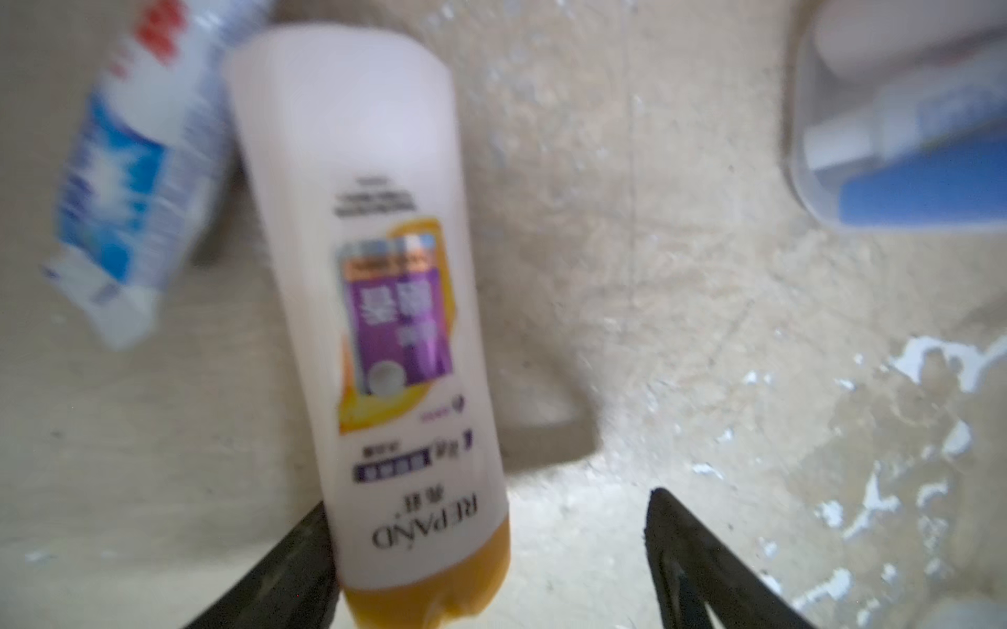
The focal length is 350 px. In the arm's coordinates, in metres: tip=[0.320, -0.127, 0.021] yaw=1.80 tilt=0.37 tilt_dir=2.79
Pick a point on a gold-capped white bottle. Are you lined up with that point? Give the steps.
Gold-capped white bottle: pixel (370, 273)
Spot straight below the gripper: (501, 510)
Error right in the image ≈ -0.027 m
Error up in the image ≈ 0.061 m
Image right, in the arm's axes = (cos(yaw), sin(yaw)) = (cos(1.80), sin(1.80)) = (-0.227, 0.974)
Image up, in the arm's axes = (-sin(yaw), cos(yaw)) = (-0.974, -0.227)
Move = error right × image right + error up × image up = -0.027 × (-0.227, 0.974) + 0.061 × (-0.974, -0.227) = (-0.053, -0.040) m
Target = tip + move = (0.320, -0.127) + (-0.053, -0.040) = (0.267, -0.167) m
Length of the move = √((-0.053)² + (-0.040)²) = 0.066 m
Lined up (within 0.02 m)? 0.066 ≥ 0.02, so no
